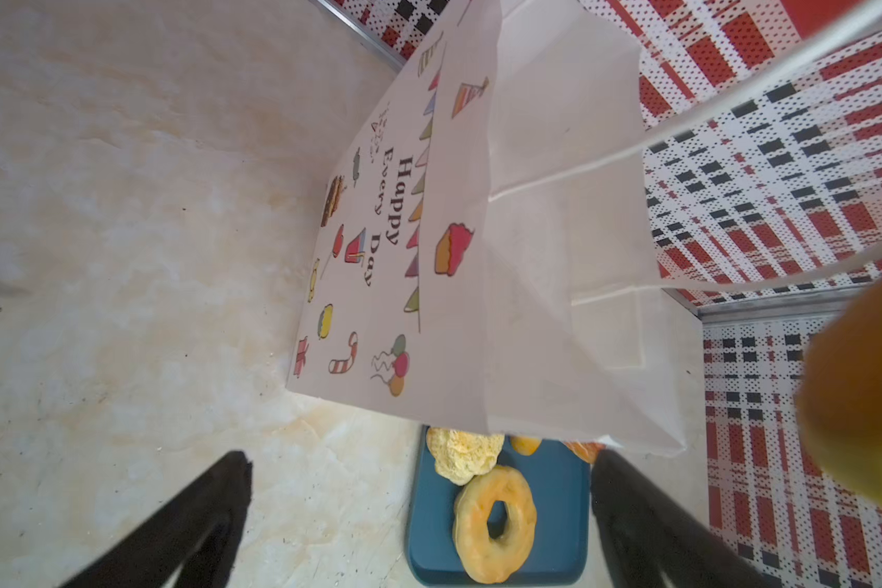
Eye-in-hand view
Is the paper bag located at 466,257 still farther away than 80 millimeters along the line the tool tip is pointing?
no

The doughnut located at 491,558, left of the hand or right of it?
right

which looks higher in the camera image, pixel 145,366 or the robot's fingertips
pixel 145,366

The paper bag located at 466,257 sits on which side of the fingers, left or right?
right

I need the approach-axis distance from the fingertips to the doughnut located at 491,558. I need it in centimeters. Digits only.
13.6

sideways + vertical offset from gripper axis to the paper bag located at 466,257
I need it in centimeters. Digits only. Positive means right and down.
(1.7, -3.7)

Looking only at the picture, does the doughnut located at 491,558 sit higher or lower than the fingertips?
lower

